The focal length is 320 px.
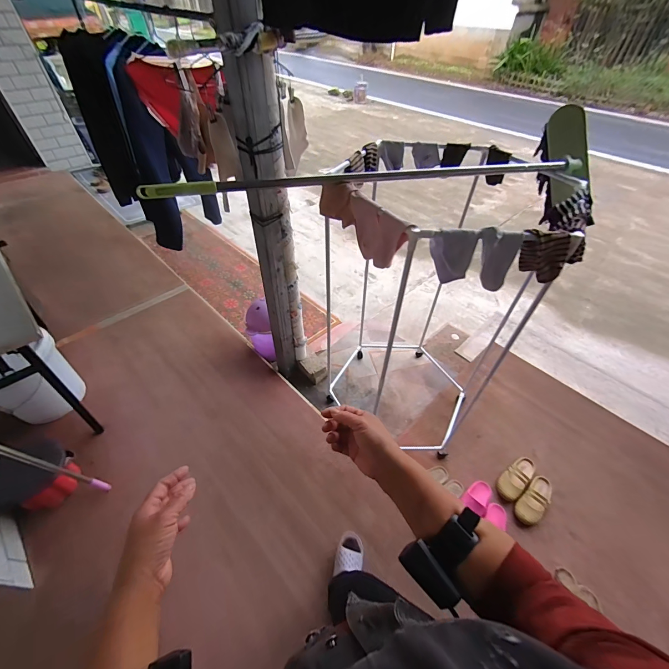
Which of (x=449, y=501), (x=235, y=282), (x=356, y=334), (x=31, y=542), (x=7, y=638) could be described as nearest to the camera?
(x=449, y=501)

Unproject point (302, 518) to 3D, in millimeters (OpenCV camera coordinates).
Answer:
(-134, 761, 1310)

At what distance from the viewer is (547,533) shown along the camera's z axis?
131.4cm

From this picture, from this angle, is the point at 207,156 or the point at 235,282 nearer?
the point at 207,156

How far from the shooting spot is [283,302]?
4.722ft

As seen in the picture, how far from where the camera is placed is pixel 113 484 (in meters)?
1.38

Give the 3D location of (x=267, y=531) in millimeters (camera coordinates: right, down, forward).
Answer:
(-270, 794, 1282)

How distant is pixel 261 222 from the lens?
3.724ft

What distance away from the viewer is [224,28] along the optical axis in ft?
2.56

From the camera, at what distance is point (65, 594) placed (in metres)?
1.20

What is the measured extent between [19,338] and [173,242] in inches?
38.77

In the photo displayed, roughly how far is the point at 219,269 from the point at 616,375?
2762 mm

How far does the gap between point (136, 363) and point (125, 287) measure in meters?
0.71

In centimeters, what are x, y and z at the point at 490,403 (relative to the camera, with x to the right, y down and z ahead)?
(84.7, 37.4, 172.1)

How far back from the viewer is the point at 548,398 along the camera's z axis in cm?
173.9

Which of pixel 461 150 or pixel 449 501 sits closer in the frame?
pixel 449 501

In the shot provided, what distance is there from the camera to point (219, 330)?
6.488ft

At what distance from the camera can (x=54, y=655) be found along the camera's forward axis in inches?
44.66

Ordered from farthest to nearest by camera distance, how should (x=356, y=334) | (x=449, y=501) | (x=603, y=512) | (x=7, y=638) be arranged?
(x=356, y=334) → (x=603, y=512) → (x=7, y=638) → (x=449, y=501)

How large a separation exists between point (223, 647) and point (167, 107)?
2.05 meters

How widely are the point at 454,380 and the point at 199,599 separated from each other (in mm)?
1497

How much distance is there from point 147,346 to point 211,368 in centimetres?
44.1

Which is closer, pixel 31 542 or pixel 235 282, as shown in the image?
pixel 31 542
